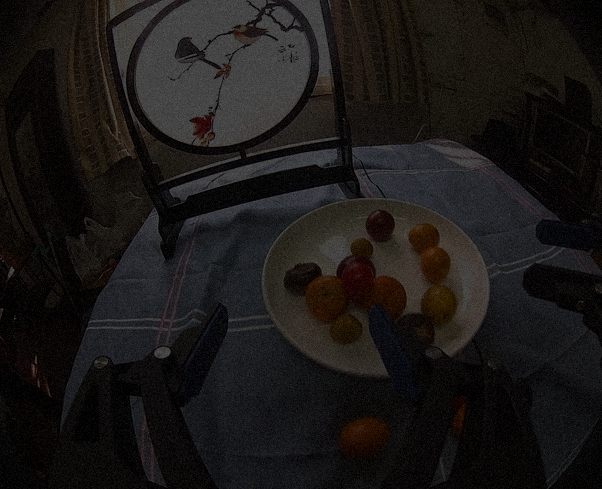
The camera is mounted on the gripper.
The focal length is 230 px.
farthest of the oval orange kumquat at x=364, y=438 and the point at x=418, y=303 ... The point at x=418, y=303
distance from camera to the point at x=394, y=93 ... 0.719 meters
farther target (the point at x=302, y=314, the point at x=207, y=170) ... The point at x=207, y=170
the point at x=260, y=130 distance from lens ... 0.327 meters
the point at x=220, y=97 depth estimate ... 0.281 meters
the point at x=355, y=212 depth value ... 0.325 meters
